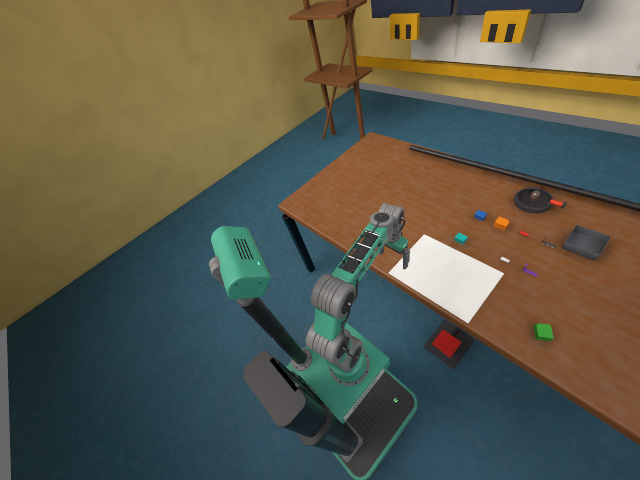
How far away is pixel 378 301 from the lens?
2.197 metres

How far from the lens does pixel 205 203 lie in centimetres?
359.6

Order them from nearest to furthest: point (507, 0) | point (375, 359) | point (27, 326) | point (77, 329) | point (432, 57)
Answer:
point (375, 359) < point (507, 0) < point (77, 329) < point (27, 326) < point (432, 57)

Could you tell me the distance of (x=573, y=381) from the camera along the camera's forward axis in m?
0.996

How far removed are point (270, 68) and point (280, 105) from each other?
0.478m

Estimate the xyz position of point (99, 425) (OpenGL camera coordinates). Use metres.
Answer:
(-1.649, -1.387, -2.080)

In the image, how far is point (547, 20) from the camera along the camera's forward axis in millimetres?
2528

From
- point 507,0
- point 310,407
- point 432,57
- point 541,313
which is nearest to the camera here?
point 310,407

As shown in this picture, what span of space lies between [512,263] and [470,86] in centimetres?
328.8

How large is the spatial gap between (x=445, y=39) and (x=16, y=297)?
549.7 cm

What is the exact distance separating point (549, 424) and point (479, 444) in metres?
0.393

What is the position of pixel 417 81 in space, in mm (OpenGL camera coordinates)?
(1436, 2335, -4097)

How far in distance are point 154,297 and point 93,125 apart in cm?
178.8

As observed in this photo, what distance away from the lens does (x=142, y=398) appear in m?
2.136

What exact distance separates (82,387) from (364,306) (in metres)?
2.434

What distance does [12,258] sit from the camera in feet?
9.061

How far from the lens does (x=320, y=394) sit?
104.9 cm

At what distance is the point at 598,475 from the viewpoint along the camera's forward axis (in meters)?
1.361

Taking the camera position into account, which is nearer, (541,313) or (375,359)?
(375,359)

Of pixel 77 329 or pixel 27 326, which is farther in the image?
pixel 27 326

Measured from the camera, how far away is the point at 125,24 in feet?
8.400

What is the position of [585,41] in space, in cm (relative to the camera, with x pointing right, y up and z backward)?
(233.4, 174.5, -244.5)

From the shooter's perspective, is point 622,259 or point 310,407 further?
point 622,259
